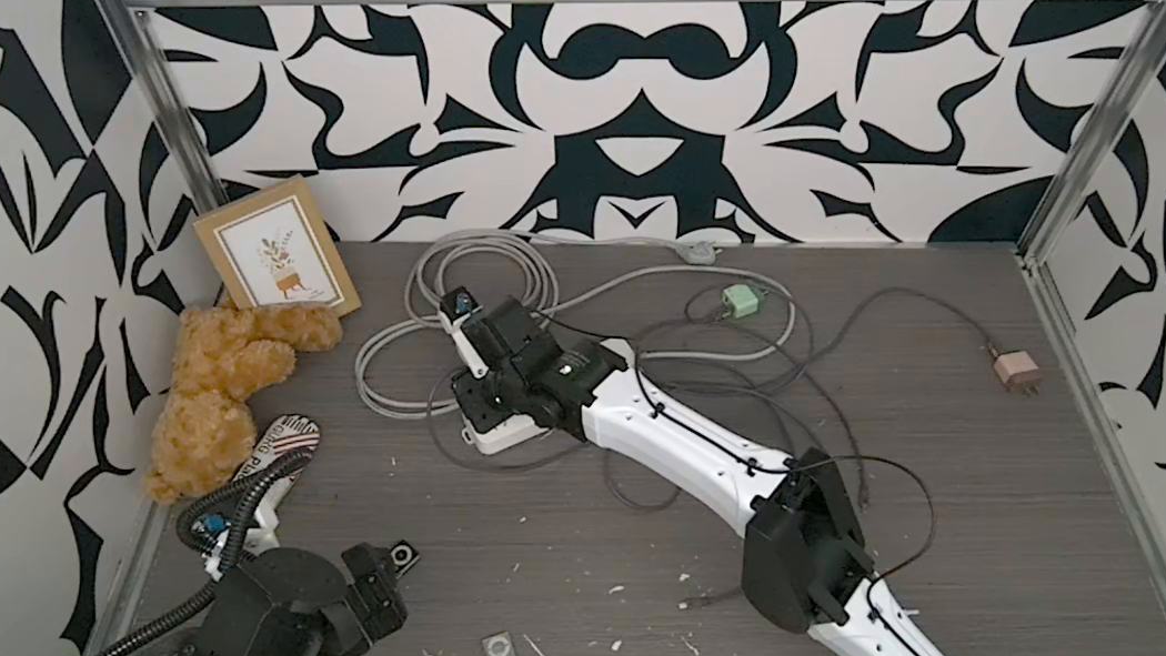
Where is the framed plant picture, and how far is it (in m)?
(272, 250), 1.067 m
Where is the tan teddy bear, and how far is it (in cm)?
(205, 424), 93.6 cm
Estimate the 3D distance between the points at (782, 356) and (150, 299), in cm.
80.7
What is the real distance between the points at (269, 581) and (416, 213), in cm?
80.7
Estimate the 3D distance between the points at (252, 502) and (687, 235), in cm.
88.2
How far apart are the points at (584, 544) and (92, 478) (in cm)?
55.2
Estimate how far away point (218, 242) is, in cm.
102.3
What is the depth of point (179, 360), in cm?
99.1
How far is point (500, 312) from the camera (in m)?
0.770
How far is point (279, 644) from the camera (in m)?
0.465
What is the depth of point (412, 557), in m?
0.921
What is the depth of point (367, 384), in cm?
106.7
